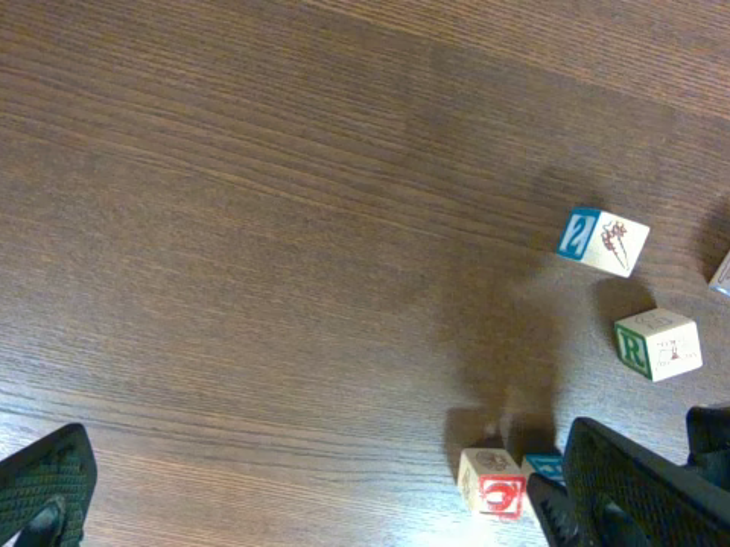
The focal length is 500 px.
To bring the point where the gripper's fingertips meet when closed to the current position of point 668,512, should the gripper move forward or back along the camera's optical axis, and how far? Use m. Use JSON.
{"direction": "back", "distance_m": 0.025}

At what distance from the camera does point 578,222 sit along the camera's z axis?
29.2 cm

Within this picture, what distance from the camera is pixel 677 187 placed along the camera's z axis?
1.016 ft

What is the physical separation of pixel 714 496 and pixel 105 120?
11.52 inches

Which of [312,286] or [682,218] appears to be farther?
[682,218]

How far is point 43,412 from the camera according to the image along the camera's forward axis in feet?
0.935

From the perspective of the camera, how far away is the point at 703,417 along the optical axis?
21.4 centimetres

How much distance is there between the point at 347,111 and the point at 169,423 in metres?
0.215

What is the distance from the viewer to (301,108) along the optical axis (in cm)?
27.3

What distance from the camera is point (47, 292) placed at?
27.3cm

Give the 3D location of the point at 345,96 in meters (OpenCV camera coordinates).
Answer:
(-0.011, -0.099, 0.275)

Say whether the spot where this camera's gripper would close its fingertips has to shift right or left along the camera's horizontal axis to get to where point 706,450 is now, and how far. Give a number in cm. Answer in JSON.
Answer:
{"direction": "right", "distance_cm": 14.8}

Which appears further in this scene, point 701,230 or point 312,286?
point 701,230

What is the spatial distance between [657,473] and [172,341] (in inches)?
10.46

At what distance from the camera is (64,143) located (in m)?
0.260

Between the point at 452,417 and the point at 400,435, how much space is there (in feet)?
0.115

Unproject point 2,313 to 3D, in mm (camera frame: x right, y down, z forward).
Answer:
(-211, 23, 272)

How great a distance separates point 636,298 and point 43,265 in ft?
1.177

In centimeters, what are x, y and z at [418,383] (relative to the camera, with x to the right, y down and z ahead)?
(3.3, 6.9, 31.2)

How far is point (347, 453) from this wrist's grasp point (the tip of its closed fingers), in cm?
23.5

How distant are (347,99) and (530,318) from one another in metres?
0.172

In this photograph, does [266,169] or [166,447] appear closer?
[266,169]

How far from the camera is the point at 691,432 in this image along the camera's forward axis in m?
0.218

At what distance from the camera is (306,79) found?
0.271m

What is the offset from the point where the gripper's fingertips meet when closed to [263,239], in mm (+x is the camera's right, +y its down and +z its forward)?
(-52, -54, 189)
